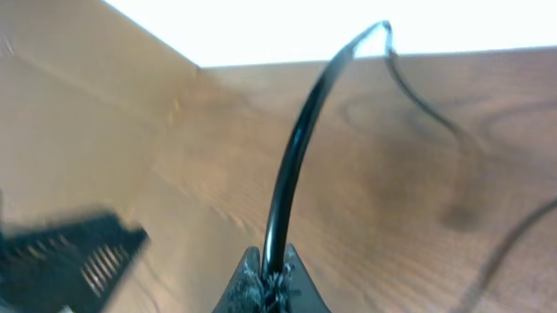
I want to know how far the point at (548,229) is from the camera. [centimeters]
30.7 cm

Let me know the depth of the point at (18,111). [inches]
28.7 in

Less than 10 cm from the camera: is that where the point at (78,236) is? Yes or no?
no

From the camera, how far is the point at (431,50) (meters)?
0.460 m

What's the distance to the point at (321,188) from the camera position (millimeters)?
495 mm

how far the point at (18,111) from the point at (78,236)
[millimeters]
758 mm

